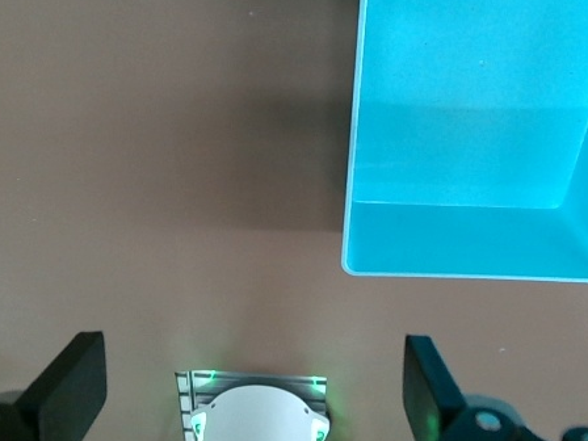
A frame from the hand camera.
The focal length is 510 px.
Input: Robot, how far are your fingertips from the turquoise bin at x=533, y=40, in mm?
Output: It's 387 mm.
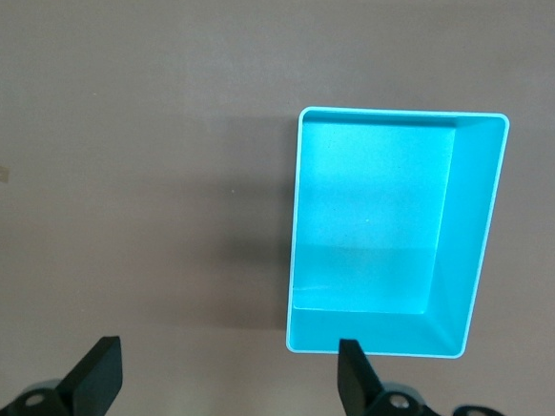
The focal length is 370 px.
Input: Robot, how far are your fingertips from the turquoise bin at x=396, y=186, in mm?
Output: It's 446 mm.
